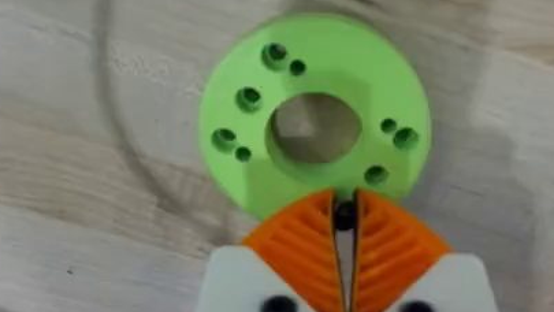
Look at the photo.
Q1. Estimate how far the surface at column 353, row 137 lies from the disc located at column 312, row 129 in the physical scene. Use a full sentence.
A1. The vector from the disc located at column 312, row 129 to the surface at column 353, row 137 has a length of 1.8 centimeters.

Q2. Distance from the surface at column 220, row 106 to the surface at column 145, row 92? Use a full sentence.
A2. As the crow flies, the surface at column 145, row 92 to the surface at column 220, row 106 is 3.1 centimeters.

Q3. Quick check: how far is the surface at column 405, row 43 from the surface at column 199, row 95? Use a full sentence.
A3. The vector from the surface at column 405, row 43 to the surface at column 199, row 95 has a length of 8.5 centimeters.

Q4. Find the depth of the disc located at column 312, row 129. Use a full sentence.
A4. The distance between the camera and the disc located at column 312, row 129 comes out to 21.0 centimeters.

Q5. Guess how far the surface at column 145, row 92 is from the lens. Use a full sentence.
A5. Measured from the camera, the surface at column 145, row 92 is 21.2 centimeters away.

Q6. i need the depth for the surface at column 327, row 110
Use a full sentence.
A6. Relative to the camera, the surface at column 327, row 110 sits at a depth of 20.5 centimeters.

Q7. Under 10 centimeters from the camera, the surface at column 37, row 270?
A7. no

